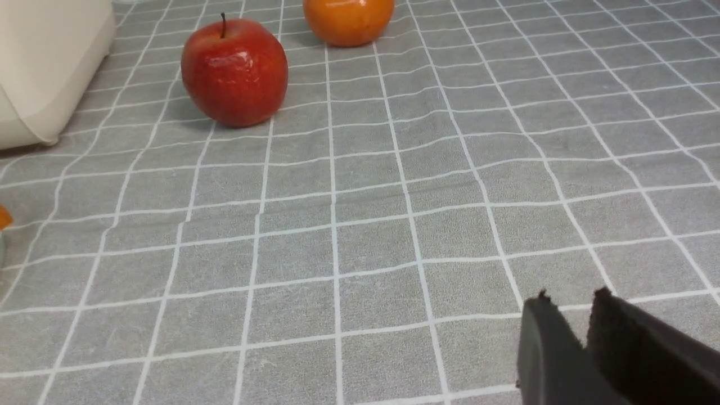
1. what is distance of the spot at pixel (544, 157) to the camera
Somewhere near 355 mm.
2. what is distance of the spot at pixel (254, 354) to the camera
Somewhere near 260 mm.
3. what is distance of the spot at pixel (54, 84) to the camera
Somewhere near 404 mm.
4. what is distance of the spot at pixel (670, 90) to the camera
Somewhere near 402 mm.
